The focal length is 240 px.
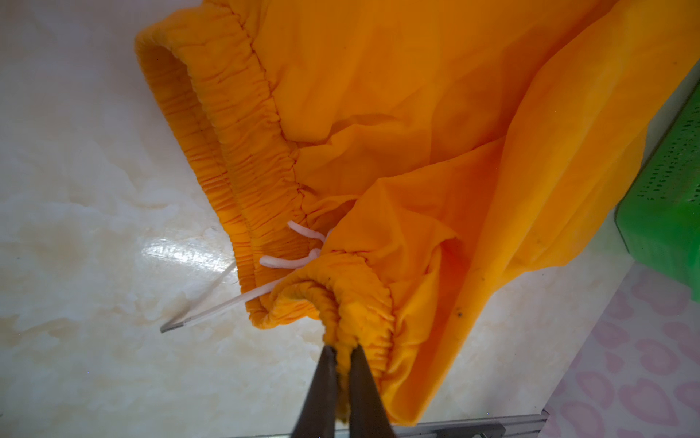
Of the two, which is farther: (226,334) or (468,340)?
(468,340)

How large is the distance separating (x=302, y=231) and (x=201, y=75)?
0.094 metres

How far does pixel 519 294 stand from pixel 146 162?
44.5cm

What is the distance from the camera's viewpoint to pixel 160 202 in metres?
0.151

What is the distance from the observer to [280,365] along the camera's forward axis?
0.728ft

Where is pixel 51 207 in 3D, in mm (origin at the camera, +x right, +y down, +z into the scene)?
(-157, -6, 132)

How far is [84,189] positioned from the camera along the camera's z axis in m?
0.135

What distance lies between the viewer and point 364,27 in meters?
0.145

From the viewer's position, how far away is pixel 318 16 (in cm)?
13.7

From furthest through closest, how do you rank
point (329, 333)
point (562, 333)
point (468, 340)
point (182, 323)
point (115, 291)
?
1. point (562, 333)
2. point (468, 340)
3. point (182, 323)
4. point (115, 291)
5. point (329, 333)

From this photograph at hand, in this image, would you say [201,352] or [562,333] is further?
[562,333]

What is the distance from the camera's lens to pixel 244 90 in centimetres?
13.1

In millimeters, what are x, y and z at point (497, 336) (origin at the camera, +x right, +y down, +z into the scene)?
(229, 163, 361)

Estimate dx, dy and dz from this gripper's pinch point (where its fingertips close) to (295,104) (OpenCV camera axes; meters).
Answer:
(-0.027, -0.113, 0.050)

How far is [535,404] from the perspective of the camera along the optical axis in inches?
20.21

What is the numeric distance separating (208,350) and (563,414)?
781mm

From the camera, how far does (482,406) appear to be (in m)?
0.412

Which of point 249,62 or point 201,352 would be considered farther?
point 201,352

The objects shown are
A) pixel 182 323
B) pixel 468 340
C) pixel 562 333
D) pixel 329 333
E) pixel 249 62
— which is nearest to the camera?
pixel 329 333

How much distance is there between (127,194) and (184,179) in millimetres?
31

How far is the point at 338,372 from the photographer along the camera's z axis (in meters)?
0.078

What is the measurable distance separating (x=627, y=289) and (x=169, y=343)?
2.626ft

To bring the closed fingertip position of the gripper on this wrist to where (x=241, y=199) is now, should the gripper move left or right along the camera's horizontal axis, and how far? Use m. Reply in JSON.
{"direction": "left", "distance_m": 0.059}

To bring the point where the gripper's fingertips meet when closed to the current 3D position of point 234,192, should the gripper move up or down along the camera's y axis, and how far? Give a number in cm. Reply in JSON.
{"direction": "up", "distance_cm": 6.5}

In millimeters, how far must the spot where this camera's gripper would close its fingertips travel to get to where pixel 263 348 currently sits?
144

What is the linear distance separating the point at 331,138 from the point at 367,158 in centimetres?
3.0

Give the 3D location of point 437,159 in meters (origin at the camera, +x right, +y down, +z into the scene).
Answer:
(0.073, -0.043, 0.189)
